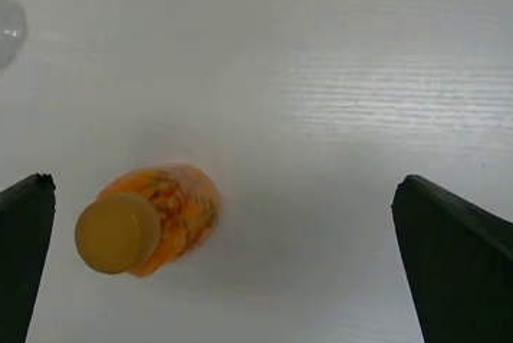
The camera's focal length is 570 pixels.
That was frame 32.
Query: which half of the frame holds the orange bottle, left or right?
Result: Left.
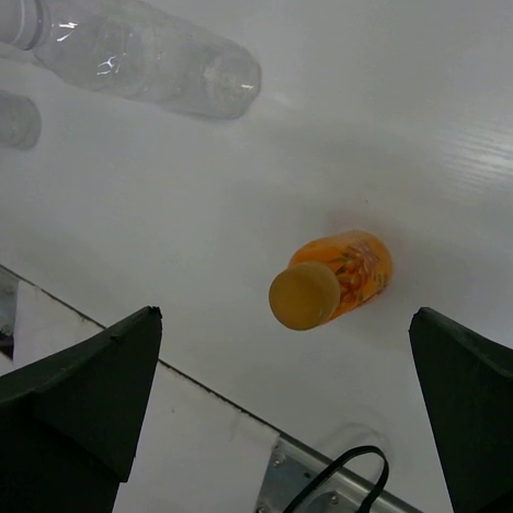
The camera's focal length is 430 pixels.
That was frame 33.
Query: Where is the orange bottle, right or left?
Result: Right.
